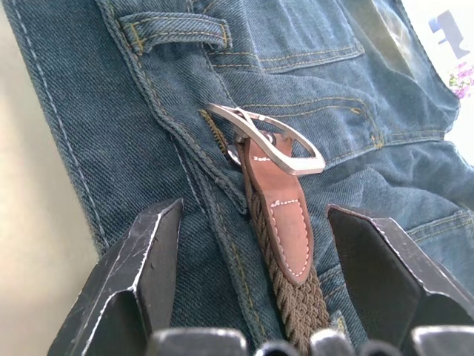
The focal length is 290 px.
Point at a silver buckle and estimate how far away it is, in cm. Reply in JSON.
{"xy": [295, 166], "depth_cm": 9.7}
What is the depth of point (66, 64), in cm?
10.0
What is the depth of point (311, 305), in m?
0.11
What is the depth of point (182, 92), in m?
0.12
